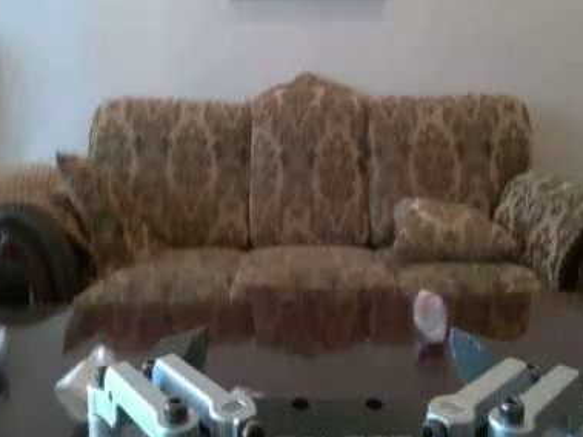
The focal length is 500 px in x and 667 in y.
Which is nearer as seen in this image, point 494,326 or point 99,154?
point 494,326

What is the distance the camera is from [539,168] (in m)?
2.52

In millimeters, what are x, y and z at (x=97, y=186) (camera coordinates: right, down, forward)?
(-711, -89, 1847)

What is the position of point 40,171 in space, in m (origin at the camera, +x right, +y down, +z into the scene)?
(-1.131, -0.161, 2.264)

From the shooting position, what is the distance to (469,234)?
181.1cm

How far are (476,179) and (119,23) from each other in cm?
183.4

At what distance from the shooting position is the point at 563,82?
8.172 ft

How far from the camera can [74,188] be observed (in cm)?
181.2

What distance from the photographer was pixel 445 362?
2.964 feet

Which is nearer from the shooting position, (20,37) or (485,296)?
(485,296)

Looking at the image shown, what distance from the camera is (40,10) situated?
251.9 cm

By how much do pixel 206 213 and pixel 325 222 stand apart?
525 mm

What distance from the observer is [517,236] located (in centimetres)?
193.6

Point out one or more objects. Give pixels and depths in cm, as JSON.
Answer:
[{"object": "bottle", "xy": [428, 316], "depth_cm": 96.7}]

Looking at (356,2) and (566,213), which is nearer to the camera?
(566,213)

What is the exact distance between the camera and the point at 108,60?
253.3 cm

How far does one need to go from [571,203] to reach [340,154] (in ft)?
3.09

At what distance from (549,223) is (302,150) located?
103.0cm
